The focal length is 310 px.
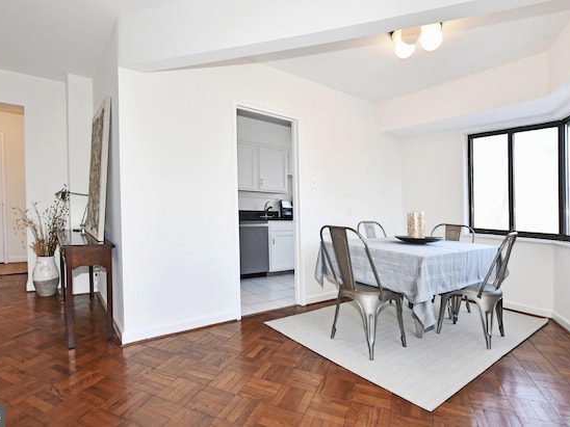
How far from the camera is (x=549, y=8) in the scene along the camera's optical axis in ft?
7.47

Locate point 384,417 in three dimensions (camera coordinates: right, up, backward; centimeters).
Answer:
(50, -104, -163)

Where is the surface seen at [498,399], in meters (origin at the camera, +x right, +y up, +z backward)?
(1.18, -1.04, -1.82)

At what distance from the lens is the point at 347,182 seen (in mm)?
4034

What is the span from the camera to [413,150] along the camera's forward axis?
15.0ft

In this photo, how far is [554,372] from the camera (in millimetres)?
2146

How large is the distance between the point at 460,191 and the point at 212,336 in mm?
3448

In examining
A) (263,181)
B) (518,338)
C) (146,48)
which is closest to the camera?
(146,48)

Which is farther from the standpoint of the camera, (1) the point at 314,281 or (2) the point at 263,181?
(2) the point at 263,181

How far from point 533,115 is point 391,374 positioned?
313cm

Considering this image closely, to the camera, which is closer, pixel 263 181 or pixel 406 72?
pixel 406 72

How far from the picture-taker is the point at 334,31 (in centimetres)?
193

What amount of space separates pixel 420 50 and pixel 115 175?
2.88 metres

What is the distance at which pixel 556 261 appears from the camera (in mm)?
3263

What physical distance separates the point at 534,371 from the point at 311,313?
1.76m

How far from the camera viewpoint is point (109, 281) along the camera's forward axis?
2451 mm

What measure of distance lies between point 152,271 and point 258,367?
1.15 metres

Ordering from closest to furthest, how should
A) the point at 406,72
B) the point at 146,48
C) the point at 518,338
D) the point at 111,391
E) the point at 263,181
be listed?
1. the point at 111,391
2. the point at 146,48
3. the point at 518,338
4. the point at 406,72
5. the point at 263,181

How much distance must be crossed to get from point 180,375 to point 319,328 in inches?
50.9

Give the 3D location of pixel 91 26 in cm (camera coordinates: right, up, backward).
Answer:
(-161, 155, -252)

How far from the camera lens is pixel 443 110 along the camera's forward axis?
12.0 feet

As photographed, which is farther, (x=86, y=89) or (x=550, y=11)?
(x=86, y=89)

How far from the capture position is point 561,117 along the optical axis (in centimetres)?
332
